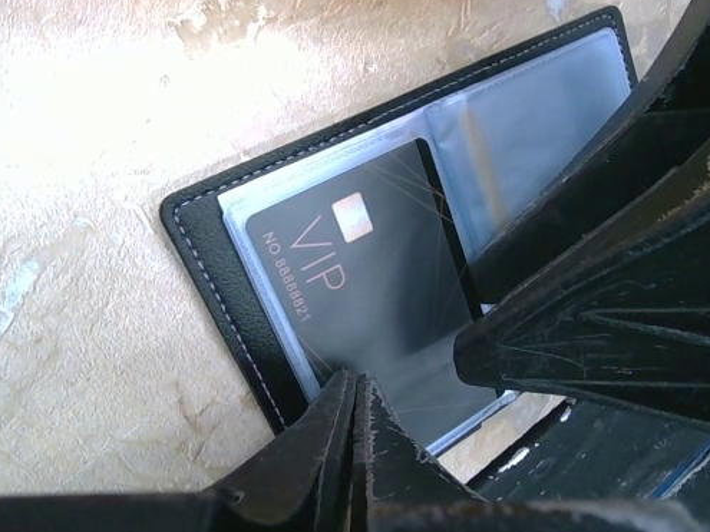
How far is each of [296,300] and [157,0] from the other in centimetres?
7.6

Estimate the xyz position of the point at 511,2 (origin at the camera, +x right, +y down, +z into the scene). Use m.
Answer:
(0.048, -0.080, 0.171)

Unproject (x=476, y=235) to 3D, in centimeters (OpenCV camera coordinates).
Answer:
(3.6, -0.9, 16.4)

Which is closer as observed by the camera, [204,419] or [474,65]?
[204,419]

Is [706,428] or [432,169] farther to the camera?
[432,169]

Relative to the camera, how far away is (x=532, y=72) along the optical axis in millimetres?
168

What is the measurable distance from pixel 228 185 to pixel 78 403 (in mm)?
62

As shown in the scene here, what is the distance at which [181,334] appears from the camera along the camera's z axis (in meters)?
0.14

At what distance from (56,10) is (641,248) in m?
0.13

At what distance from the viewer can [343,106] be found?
0.497ft

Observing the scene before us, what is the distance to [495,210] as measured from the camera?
0.545 feet

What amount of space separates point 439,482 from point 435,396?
88mm

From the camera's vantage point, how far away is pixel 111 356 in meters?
0.13

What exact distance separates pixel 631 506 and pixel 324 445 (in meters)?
0.07

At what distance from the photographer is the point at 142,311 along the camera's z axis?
13.5 cm

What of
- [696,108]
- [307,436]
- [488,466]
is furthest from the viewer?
[488,466]

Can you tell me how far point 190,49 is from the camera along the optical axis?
135 millimetres

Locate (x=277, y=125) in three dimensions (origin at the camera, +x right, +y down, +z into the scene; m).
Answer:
(-0.019, -0.035, 0.145)

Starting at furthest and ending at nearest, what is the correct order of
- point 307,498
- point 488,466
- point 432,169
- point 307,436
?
point 488,466, point 432,169, point 307,436, point 307,498

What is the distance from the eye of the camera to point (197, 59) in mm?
136

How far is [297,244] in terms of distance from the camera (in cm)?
14.3

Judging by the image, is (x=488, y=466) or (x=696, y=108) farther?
(x=488, y=466)

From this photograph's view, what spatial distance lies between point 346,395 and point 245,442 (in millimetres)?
40
